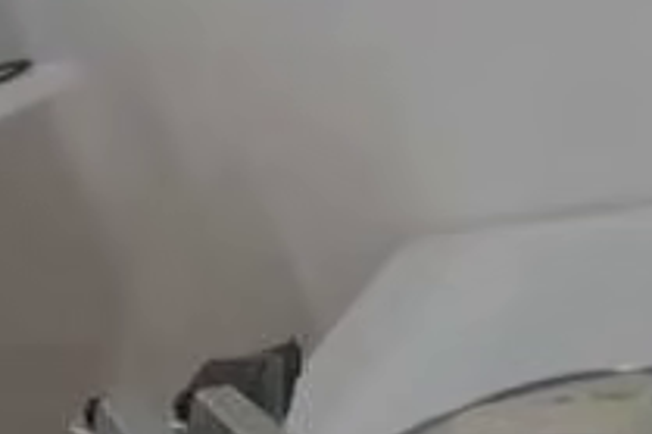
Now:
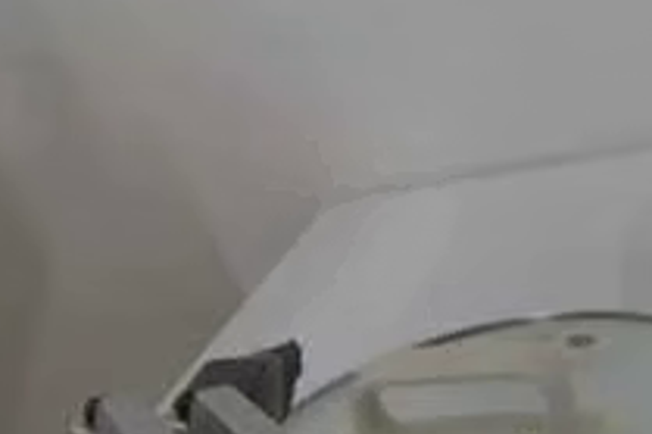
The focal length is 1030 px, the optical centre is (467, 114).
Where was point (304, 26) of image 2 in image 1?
[388, 63]
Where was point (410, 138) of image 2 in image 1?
[490, 178]
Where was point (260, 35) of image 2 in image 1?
[344, 71]
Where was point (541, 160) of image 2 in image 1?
[622, 204]
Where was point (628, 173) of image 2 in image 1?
out of view
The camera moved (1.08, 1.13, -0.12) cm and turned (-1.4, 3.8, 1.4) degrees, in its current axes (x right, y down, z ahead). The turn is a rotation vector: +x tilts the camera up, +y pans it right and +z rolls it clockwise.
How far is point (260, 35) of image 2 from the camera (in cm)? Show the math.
Same point in image 1: (344, 71)
Lens distortion: small
Without the rotation = (344, 71) rotated by (1.4, -3.8, -1.4) degrees = (273, 49)
Disparity in y = 49 - 35 = 14 px
Pixels from centre = 49 - 114 = -65 px
Depth = (focal length × move down - pixels from centre × move ahead) / disparity = (1030 × 1.13 - (-65) × (-0.12)) / 14 = (1163.9 - 7.8) / 14 = 1156.1 / 14 = 82.6 cm
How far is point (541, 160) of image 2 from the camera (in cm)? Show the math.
Same point in image 1: (622, 204)
Lens distortion: small
Without the rotation = (622, 204) rotated by (1.4, -3.8, -1.4) degrees = (554, 175)
Disparity in y = 175 - 160 = 15 px
Pixels from centre = 175 - 114 = 61 px
Depth = (focal length × move down - pixels from centre × move ahead) / disparity = (1030 × 1.13 - 61 × (-0.12)) / 15 = (1163.9 - (-7.32)) / 15 = 1171.22 / 15 = 78.1 cm
